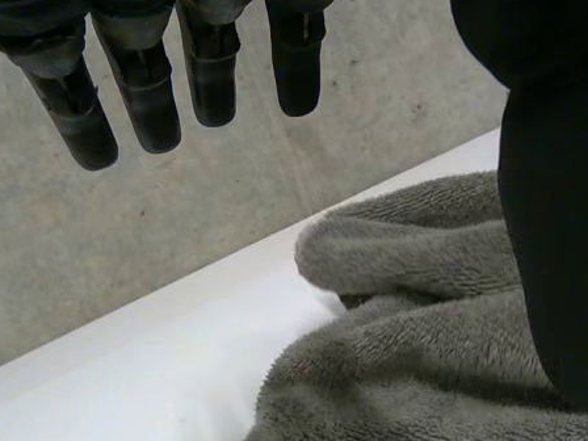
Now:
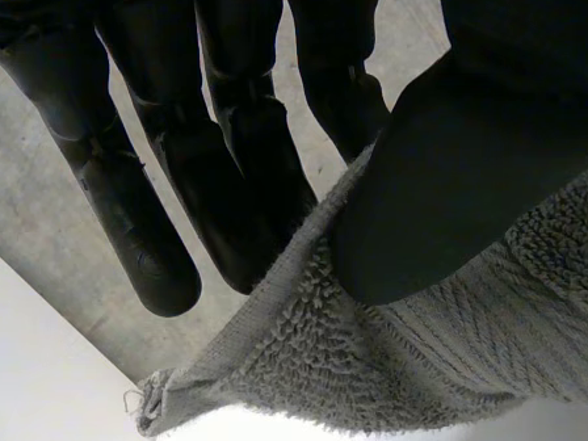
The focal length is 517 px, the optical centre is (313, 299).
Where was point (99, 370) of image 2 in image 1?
out of view
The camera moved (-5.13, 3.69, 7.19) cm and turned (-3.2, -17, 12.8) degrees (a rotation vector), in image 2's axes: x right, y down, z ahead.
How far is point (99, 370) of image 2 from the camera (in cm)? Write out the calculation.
In image 1: out of view, so can't triangulate
Depth by eye ≈ 61.5 cm
